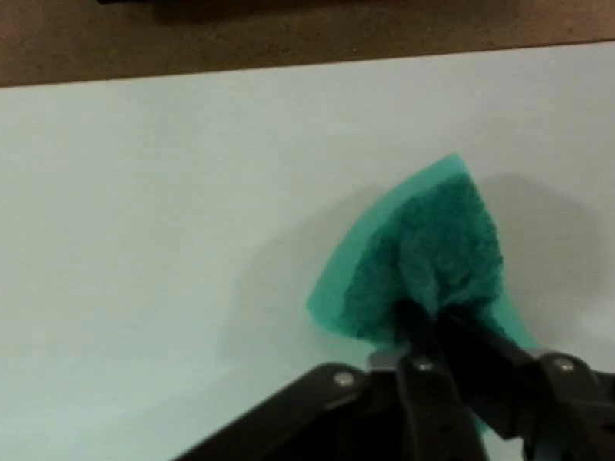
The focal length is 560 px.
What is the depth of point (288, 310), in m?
0.182
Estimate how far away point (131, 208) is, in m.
0.174
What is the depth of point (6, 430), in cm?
18.5
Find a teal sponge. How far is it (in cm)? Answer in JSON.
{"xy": [435, 238], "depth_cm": 16.5}
